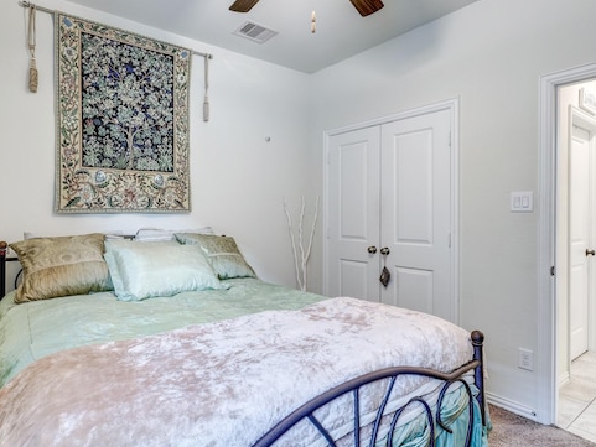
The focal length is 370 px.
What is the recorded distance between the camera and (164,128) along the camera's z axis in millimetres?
2842

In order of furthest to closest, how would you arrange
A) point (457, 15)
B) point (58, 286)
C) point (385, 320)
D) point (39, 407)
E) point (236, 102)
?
point (236, 102) > point (457, 15) > point (58, 286) > point (385, 320) > point (39, 407)

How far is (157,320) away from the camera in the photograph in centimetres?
157

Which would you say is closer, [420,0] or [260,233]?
[420,0]

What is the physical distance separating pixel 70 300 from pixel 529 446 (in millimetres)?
2556

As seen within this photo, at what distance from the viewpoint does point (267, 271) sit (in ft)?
11.9

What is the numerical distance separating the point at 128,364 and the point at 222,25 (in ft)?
8.69

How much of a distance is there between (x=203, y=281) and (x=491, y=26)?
2.52 m

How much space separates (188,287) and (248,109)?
198cm

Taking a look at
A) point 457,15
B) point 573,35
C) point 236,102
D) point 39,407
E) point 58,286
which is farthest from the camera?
point 236,102

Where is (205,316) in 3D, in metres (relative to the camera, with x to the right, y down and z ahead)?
(-0.42, 0.41, 1.65)

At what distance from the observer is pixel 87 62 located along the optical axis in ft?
8.02

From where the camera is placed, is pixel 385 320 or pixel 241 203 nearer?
pixel 385 320

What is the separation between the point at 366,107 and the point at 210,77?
1.42m

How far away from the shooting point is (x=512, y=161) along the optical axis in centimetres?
253

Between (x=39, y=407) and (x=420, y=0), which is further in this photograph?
(x=420, y=0)

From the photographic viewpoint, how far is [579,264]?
3390 millimetres

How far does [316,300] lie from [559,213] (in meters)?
1.58

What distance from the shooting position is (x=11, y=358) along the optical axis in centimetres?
125

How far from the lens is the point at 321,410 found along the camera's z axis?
103 cm

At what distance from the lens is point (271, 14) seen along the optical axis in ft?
8.82

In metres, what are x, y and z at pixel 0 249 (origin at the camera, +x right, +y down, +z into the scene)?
(-1.79, 0.16, 2.10)

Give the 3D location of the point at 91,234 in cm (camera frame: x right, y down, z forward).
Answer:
(-136, 7, 234)
